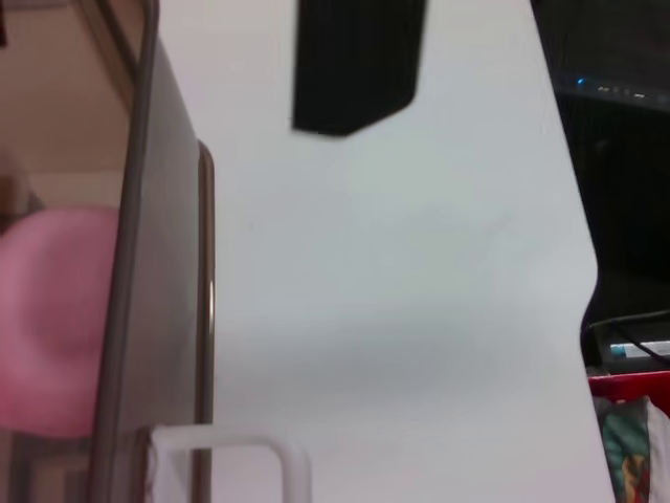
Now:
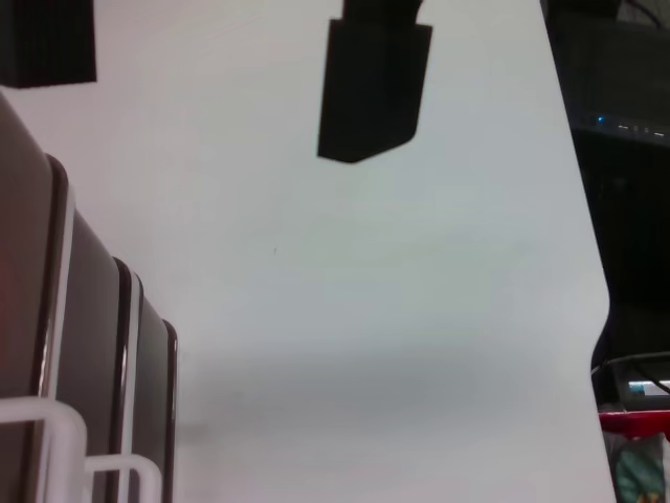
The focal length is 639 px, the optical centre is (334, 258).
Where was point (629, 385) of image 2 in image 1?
[611, 347]
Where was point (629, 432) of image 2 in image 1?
[613, 395]
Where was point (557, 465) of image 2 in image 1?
[548, 440]
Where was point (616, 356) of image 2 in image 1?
[597, 320]
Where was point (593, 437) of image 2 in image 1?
[583, 410]
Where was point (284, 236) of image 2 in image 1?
[262, 214]
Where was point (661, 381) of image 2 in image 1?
[642, 343]
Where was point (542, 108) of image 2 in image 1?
[525, 73]
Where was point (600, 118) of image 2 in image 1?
[580, 80]
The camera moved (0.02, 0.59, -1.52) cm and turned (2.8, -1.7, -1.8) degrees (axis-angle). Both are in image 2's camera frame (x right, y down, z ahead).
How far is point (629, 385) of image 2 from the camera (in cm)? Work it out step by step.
In image 1: (611, 347)
Lens distortion: small
Without the rotation = (611, 347) rotated by (-2.8, 1.7, 1.8) degrees = (633, 390)
Parallax in y = 390 − 385 = 5 px, too small to triangulate
Depth by eye ≈ 109.4 cm
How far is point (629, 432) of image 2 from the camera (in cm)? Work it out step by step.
In image 1: (613, 395)
Lens distortion: small
Without the rotation = (613, 395) rotated by (-2.8, 1.7, 1.8) degrees = (634, 439)
Parallax in y = 439 − 432 = 7 px, too small to triangulate
Depth by eye ≈ 84.0 cm
